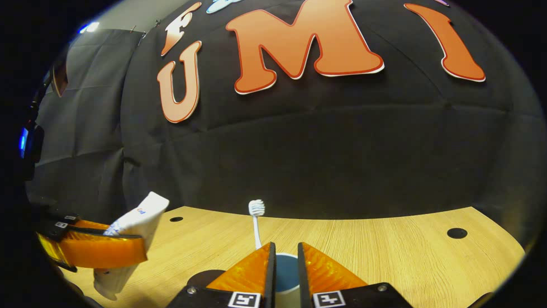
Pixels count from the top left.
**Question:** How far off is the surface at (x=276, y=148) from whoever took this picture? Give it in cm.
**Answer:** 41.0 centimeters, roughly.

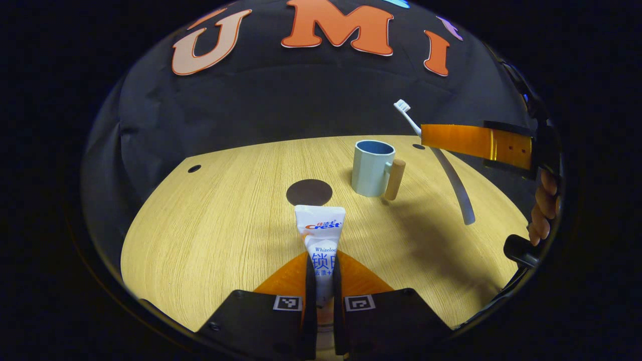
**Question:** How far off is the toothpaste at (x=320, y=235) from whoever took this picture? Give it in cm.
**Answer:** 14.5 centimeters, roughly.

